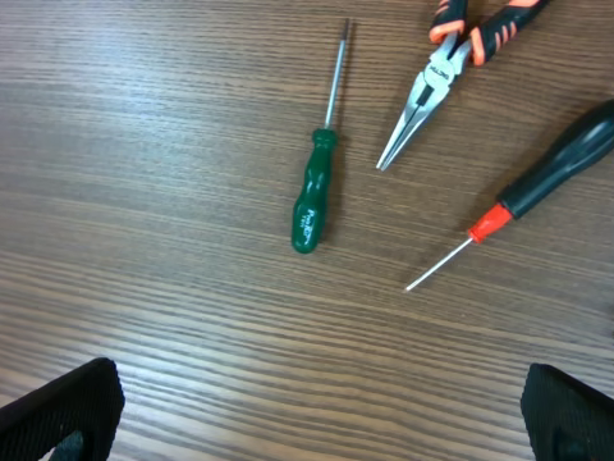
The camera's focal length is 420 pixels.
[request] If the green screwdriver located at (312, 202) and the pliers located at (488, 36) traded places in a tray, with the pliers located at (488, 36) moving to where the green screwdriver located at (312, 202) is, which way in the image would the pliers located at (488, 36) move, left or right?
[reply] left
[request] After a horizontal flip of the picture, which one should I tell a viewer is the leftmost, the pliers located at (488, 36) or the green screwdriver located at (312, 202)?
[reply] the pliers
